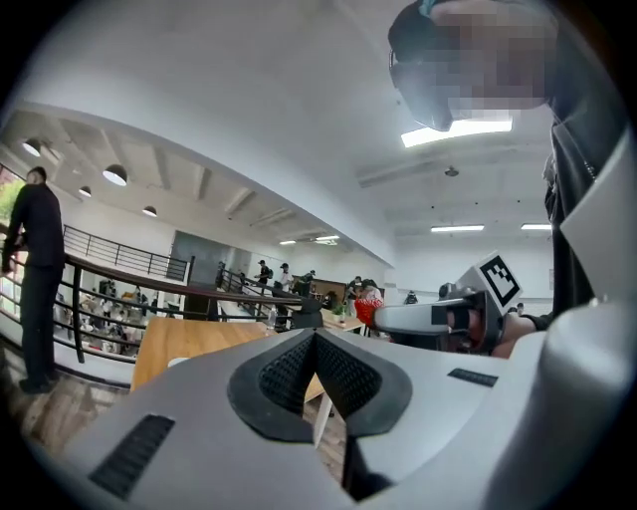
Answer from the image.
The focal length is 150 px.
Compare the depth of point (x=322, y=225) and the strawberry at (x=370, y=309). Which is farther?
point (x=322, y=225)
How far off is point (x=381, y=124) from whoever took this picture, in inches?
59.1 in
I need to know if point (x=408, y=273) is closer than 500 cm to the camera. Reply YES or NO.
YES
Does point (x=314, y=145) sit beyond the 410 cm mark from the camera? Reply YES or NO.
NO
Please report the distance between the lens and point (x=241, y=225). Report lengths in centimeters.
574.9 cm
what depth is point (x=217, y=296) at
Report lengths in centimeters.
109.9 cm
